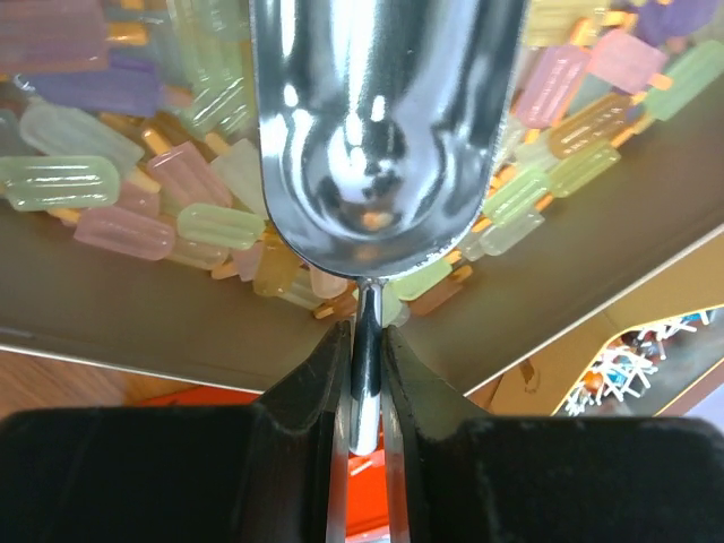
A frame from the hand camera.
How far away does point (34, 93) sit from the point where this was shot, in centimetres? ~11.6 centimetres
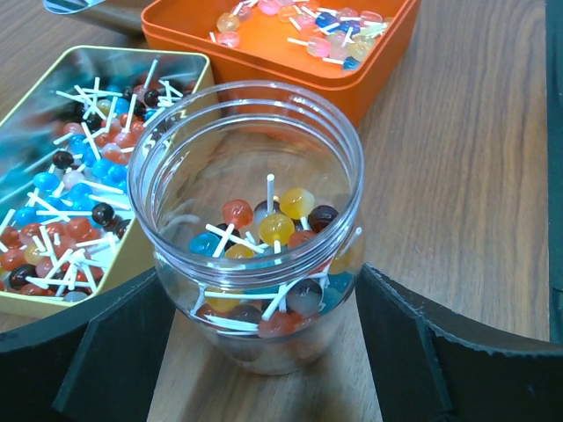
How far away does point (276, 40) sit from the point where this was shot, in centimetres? ~33.5 centimetres
